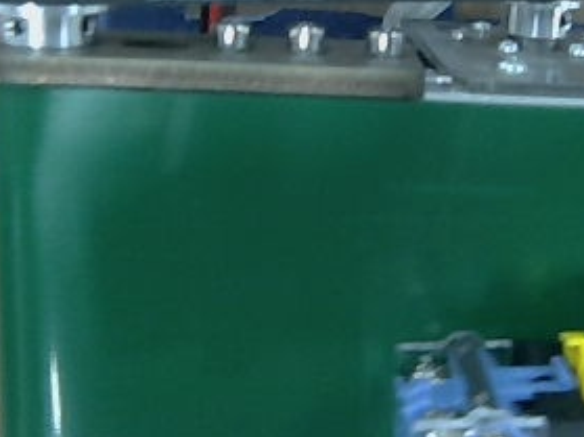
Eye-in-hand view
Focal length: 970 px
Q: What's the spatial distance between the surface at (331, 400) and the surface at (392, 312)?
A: Somewhere around 2.2 cm.
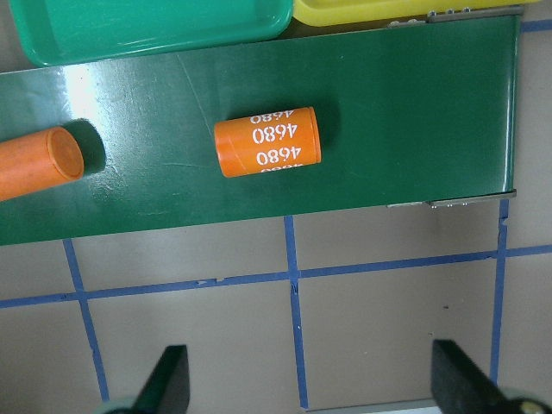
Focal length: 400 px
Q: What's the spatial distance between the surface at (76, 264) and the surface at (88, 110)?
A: Somewhere around 19.4 cm.
